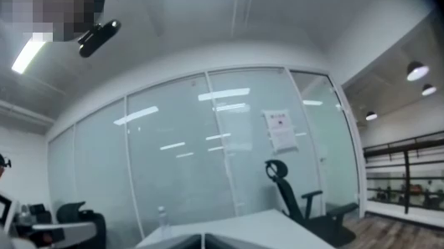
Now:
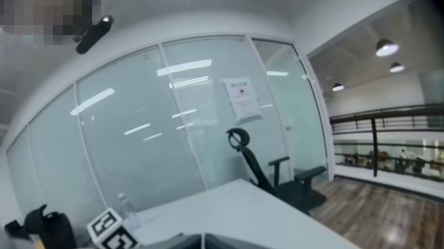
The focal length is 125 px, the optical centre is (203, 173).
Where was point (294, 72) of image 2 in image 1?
[328, 101]
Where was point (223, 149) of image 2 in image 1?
[258, 178]
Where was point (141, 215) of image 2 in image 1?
[175, 230]
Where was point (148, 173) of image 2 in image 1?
[183, 190]
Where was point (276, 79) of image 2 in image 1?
[312, 110]
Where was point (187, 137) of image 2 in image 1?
[224, 159]
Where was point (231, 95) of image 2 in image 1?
[270, 126]
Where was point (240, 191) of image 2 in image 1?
[273, 221]
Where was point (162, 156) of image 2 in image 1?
[198, 176]
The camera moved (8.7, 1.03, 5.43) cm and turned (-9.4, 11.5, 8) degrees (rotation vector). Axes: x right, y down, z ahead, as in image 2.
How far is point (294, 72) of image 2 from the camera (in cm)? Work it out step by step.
Same point in image 1: (328, 101)
Lens distortion: too large to triangulate
Depth ≈ 127.0 cm
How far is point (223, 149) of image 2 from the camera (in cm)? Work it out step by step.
Same point in image 1: (258, 178)
Lens distortion: small
Without the rotation = (258, 178) rotated by (9.4, -11.5, -8) degrees = (229, 152)
Shift in x = 229 - 223 = 6 px, too small to triangulate
Depth ≈ 124.9 cm
